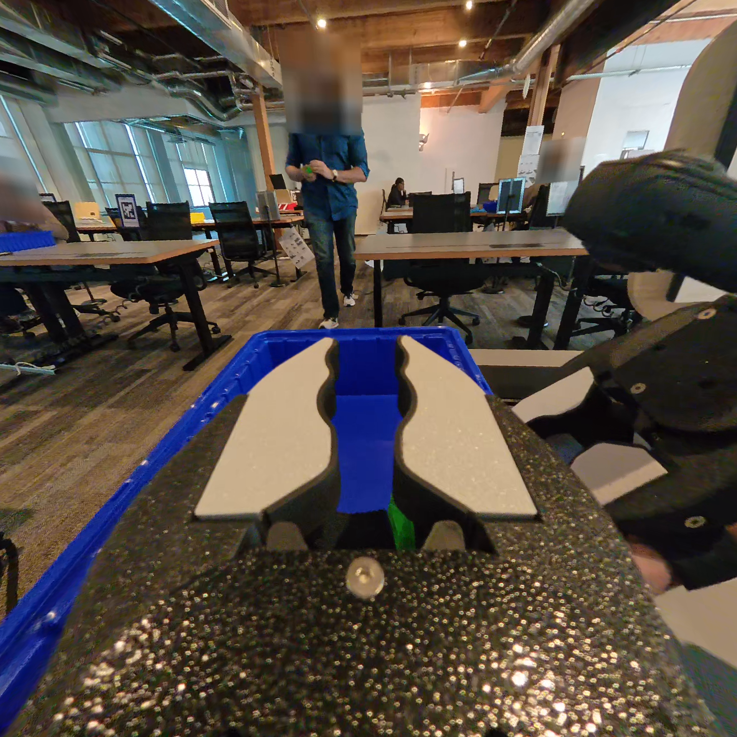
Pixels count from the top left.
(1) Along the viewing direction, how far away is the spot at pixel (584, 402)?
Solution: about 6.3 inches
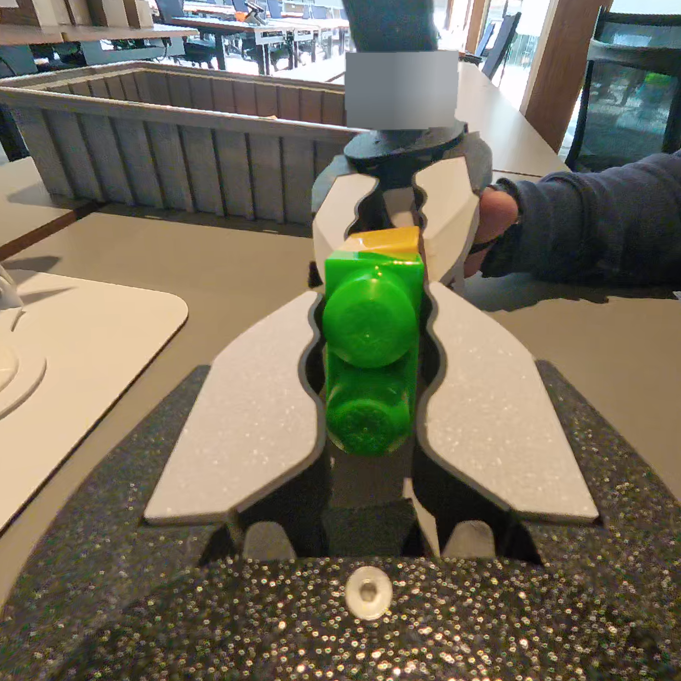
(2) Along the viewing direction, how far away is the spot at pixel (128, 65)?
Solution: about 21.5 inches
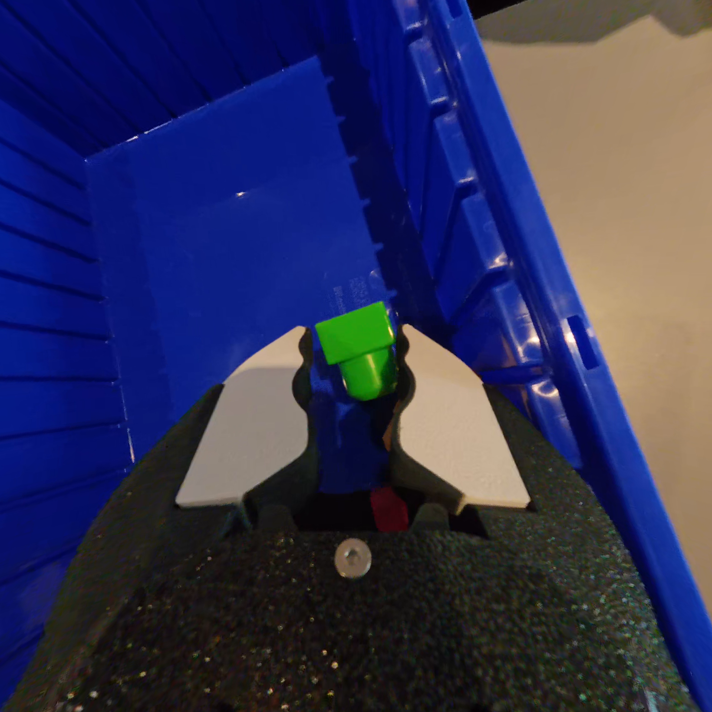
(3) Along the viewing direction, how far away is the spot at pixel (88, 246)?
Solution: about 8.9 inches
